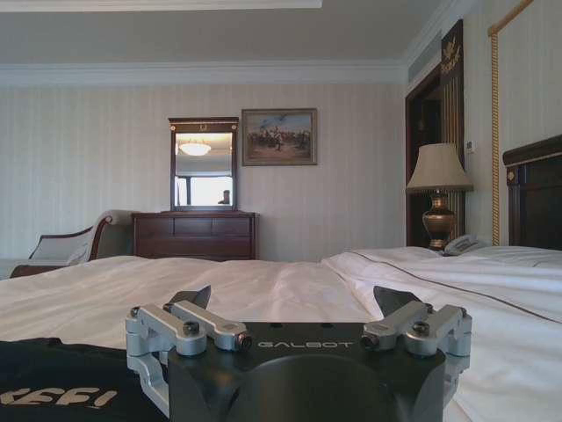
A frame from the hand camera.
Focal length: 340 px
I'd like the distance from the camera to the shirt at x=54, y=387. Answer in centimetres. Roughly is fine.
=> 41 cm
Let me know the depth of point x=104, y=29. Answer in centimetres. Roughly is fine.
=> 292 cm
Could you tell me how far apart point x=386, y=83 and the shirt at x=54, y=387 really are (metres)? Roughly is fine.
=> 3.81 m
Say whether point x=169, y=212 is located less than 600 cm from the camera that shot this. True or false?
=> true
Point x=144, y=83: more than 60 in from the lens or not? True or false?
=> true
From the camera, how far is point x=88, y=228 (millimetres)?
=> 3589 mm
